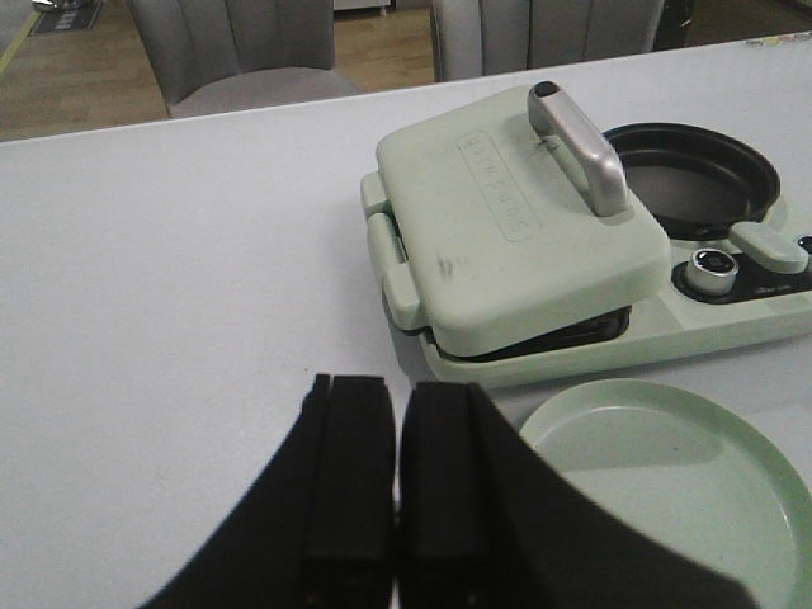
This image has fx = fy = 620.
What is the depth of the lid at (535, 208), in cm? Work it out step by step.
True size ≈ 18.7 cm
Edges: (375, 262), (623, 179)
Apparent size = √((623 − 375)² + (262 − 179)²) = 262 px
Depth = focal length × true size ÷ apparent size = 620 × 18.7 ÷ 262 = 44.3 cm
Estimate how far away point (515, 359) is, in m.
0.42
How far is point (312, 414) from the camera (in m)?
0.10
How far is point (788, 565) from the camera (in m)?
0.36
